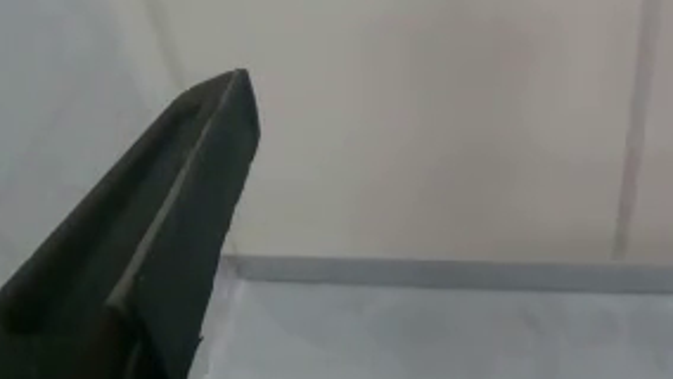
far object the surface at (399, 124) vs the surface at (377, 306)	the surface at (377, 306)
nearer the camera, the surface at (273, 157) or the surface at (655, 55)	the surface at (655, 55)
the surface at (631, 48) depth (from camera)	59 cm
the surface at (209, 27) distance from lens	66 cm
